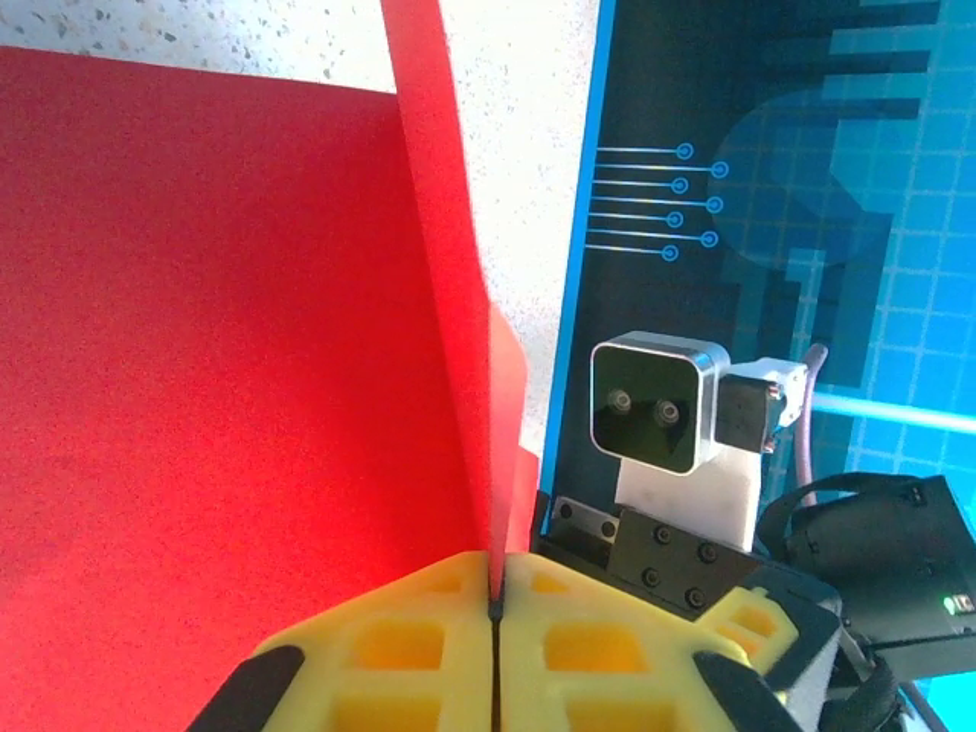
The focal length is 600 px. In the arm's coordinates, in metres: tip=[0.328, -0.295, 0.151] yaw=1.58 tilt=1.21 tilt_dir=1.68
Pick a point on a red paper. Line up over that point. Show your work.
Red paper: pixel (229, 336)
Going straight down, the gripper lands: left of the picture
Gap right in the picture: about 0.066 m
Gap up in the picture: about 0.005 m
Picture right, in the arm's axes = (cos(yaw), sin(yaw)) = (cos(1.58), sin(1.58)) = (-0.009, 1.000)
Picture up, in the arm's axes = (-sin(yaw), cos(yaw)) = (-1.000, -0.009)
Move = gap right * picture right + gap up * picture up = 0.066 * (-0.009, 1.000) + 0.005 * (-1.000, -0.009) = (-0.006, 0.066) m
Target = tip + move = (0.328, -0.295) + (-0.006, 0.066) = (0.322, -0.229) m
Length of the move = sqrt((-0.006)^2 + 0.066^2) = 0.066 m
Lined up before the move (within 0.02 m)? 0.066 >= 0.02, so no
